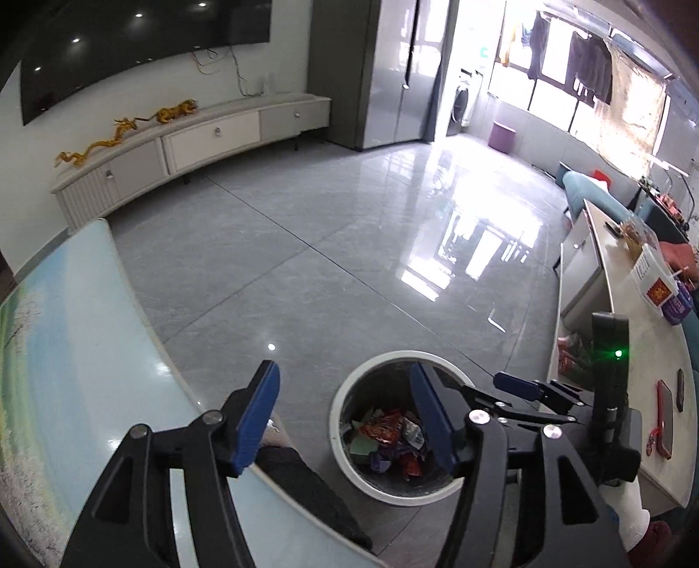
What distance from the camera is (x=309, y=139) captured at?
1862 mm

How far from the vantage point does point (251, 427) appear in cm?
8.0

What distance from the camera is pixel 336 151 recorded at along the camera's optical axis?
169.9 cm

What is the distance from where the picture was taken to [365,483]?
285 millimetres

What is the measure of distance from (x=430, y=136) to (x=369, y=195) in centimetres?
144.4

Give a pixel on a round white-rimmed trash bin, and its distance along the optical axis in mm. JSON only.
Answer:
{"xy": [345, 393], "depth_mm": 371}

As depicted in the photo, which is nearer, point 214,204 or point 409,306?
point 409,306

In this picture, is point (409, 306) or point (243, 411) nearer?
point (243, 411)

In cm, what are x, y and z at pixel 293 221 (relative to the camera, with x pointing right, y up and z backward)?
(-22.1, 30.9, -109.0)

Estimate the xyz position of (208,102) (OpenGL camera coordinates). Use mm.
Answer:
(-850, 1193, -1181)

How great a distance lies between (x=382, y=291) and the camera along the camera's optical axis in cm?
87.5

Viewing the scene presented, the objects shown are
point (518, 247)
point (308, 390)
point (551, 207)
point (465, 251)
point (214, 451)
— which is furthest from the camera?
point (551, 207)

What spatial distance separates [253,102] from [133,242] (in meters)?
1.055

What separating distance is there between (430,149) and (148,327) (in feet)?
8.073

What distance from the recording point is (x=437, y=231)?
1.157 metres

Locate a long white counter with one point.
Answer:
(634, 350)

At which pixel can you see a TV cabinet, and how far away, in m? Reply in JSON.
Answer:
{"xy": [197, 144], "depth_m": 1.113}

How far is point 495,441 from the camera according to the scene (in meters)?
0.061

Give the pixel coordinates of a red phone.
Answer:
(665, 417)

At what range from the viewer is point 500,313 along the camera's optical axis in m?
0.871

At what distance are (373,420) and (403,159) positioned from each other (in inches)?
70.97

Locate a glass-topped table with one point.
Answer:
(88,350)
